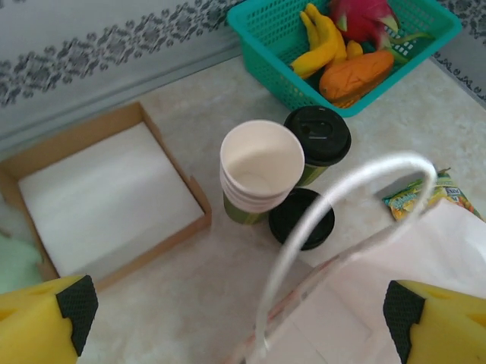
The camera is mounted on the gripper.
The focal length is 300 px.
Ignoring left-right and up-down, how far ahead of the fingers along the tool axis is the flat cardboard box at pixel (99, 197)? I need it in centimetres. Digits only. 30.3
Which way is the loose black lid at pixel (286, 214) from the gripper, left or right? right
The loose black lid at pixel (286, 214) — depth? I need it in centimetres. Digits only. 42.6
